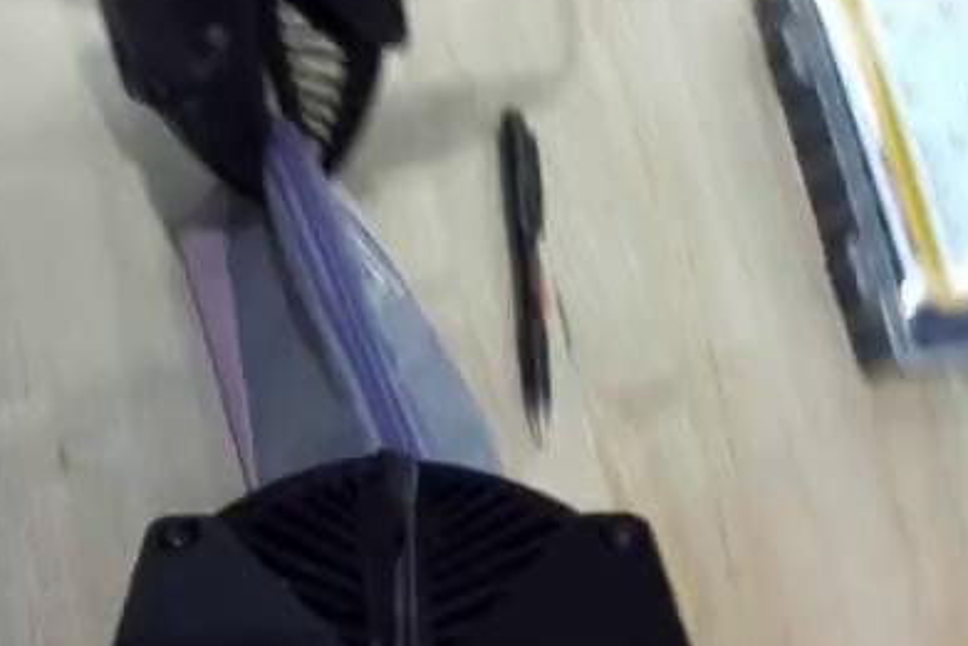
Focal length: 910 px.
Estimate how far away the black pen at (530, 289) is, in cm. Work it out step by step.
Physical span: about 14.4 cm
Edge pixels: (517, 112), (542, 440)
Span in pixels = sqrt((542 - 517)^2 + (440 - 112)^2) = 329 px
Distance from the camera = focal length * physical span / span in pixels = 910 * 14.4 / 329 = 39.8 cm
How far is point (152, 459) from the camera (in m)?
0.345
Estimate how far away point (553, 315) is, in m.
0.390
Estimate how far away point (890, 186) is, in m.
0.395
